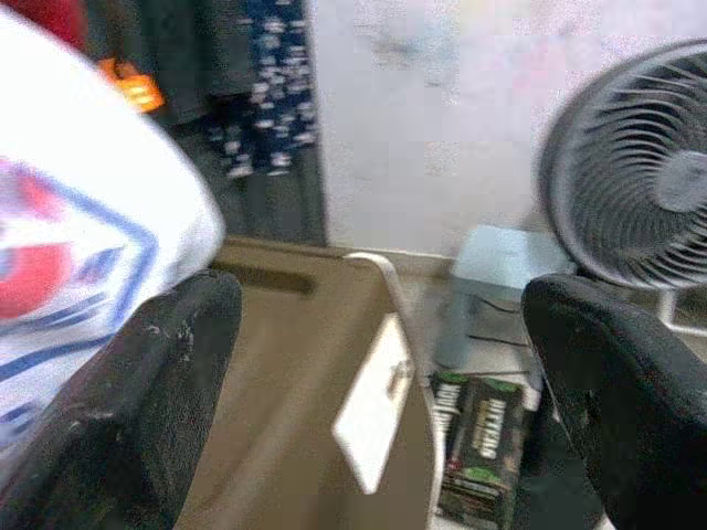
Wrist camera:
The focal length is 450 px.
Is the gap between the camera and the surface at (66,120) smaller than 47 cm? yes
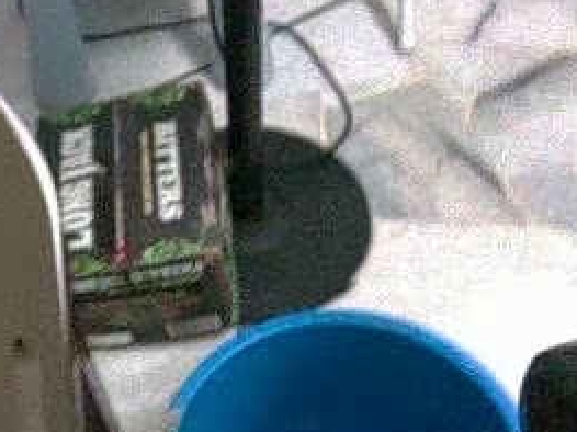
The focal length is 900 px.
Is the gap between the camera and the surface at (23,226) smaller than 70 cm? yes
